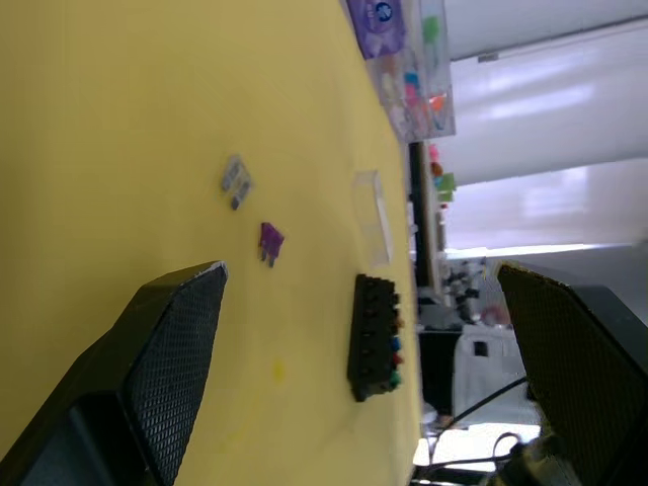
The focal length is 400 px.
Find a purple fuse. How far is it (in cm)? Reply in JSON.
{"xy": [270, 242], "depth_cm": 19.1}
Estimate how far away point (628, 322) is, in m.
0.065
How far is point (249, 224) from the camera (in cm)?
17.5
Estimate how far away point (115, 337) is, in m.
0.064
